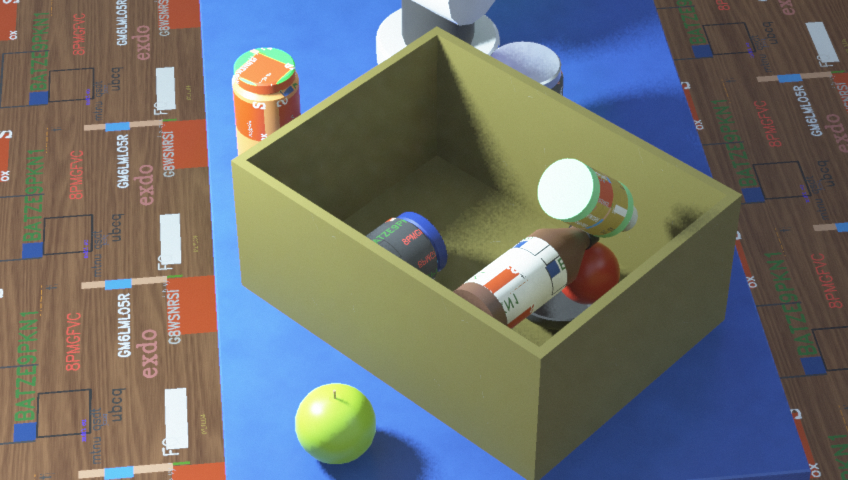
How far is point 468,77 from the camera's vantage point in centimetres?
215.0

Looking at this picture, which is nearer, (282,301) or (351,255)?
(351,255)

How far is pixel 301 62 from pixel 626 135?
1.688 feet

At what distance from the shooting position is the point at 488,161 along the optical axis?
220.1cm

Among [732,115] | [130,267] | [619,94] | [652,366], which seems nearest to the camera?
[652,366]

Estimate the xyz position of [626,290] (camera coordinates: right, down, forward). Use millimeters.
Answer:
(186, 46, 1865)

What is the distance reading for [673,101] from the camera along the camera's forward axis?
7.669 feet

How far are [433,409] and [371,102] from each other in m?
0.346

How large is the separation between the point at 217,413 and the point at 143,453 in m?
0.122

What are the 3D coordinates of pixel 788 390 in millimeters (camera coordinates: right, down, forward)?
(521, 215, 2900)

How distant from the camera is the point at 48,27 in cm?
353.8

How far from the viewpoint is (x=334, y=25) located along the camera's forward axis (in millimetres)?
2446

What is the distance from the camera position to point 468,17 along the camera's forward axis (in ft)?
7.521

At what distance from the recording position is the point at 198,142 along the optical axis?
3308 mm

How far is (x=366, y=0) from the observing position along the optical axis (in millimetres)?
2483

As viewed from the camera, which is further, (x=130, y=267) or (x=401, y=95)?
(x=130, y=267)

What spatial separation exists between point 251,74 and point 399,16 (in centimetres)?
31.1
